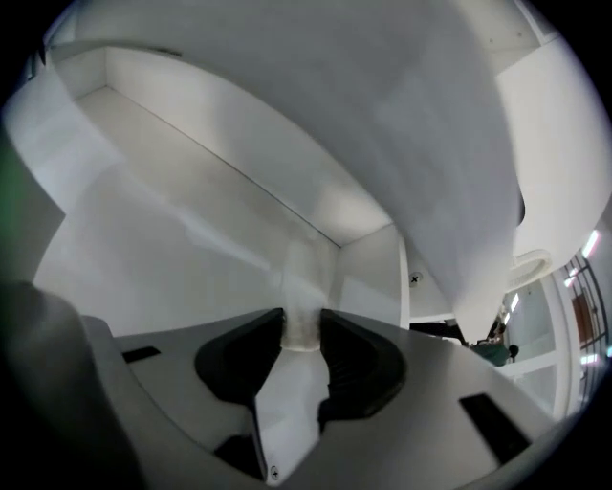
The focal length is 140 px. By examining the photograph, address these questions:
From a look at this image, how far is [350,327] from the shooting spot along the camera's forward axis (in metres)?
0.073

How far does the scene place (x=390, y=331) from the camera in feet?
0.204

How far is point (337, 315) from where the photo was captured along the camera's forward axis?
9.2 cm
